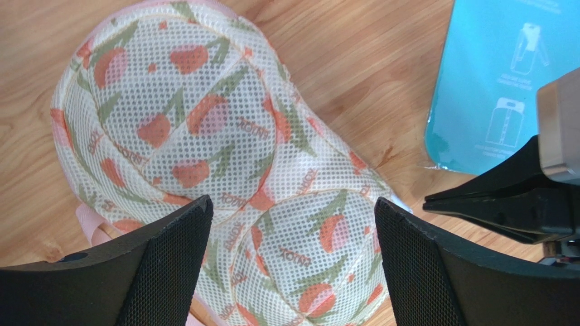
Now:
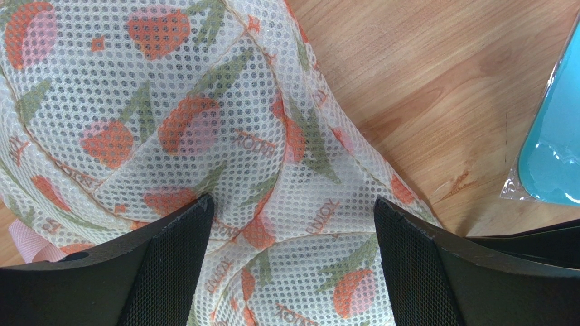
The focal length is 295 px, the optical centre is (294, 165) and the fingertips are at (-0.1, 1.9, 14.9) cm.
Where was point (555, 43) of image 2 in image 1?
[433, 62]
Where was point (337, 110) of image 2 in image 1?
[306, 105]
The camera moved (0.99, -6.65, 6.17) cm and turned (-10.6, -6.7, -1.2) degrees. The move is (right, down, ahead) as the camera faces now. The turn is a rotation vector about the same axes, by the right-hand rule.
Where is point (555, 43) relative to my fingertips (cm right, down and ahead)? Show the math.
Same point in image 1: (433, 62)
Lens distortion: small
With the camera's turn undone = (433, 62) rotated by (10.6, 6.7, 1.2) degrees = (497, -11)
Parallax in x = 497 - 555 = -58 px
Pixels from centre = 497 - 294 = 203 px
Depth = (focal length * move right - pixels from centre * move ahead) / parallax = (295 * 0.99 - 203 * 6.17) / (-58) = (292.05 - 1252.51) / (-58) = -960.46 / (-58) = 16.6 cm
Right of the camera ~ 14.9 cm
Down from the camera ~ -6.9 cm
Offset = (right, down, depth) - fingertips = (14.9, -6.9, 16.6) - (-0.1, 1.9, 14.9) = (15.0, -8.8, 1.7) cm
Is that point where the fingertips would close? no
